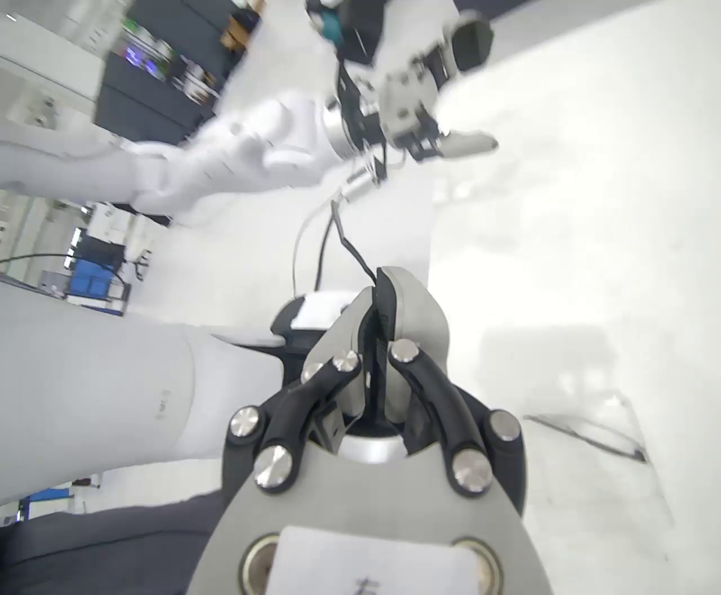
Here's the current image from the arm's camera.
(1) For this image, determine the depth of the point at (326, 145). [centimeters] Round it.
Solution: Around 30 centimeters.
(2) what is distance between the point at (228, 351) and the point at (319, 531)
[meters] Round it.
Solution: Around 0.48 meters.
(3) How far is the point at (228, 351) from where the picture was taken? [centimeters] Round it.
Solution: Around 46 centimeters.
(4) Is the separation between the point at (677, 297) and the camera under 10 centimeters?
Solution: No.
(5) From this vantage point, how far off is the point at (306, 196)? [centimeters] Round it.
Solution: Around 190 centimeters.
